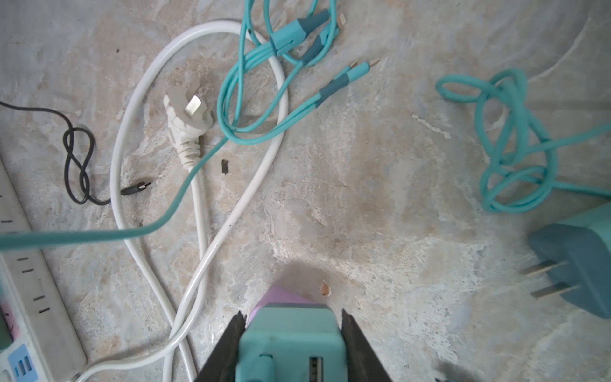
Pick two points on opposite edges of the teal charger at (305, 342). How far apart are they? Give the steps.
Actual size ≈ 3.7 cm
Opposite edges: (238, 342), (344, 342)
Apparent size = 344 - 238 = 106 px
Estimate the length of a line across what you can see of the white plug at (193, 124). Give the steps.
Actual size ≈ 3.5 cm
Opposite edges: (168, 131), (212, 120)
Apparent size = √((212 - 168)² + (131 - 120)²) = 45 px
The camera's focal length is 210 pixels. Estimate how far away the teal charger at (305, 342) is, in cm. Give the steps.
Depth = focal length · actual size / apparent size = 210 · 3.7 / 106 = 7.3 cm
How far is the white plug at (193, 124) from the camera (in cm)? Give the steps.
Depth = focal length · actual size / apparent size = 210 · 3.5 / 45 = 16.3 cm
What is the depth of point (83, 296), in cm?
22.5
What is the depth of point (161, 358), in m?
0.191
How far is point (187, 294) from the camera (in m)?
0.171
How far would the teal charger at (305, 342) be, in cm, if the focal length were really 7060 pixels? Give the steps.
Depth = focal length · actual size / apparent size = 7060 · 3.7 / 106 = 246.4 cm
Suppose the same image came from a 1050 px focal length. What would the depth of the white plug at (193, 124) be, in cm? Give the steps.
Depth = focal length · actual size / apparent size = 1050 · 3.5 / 45 = 81.7 cm
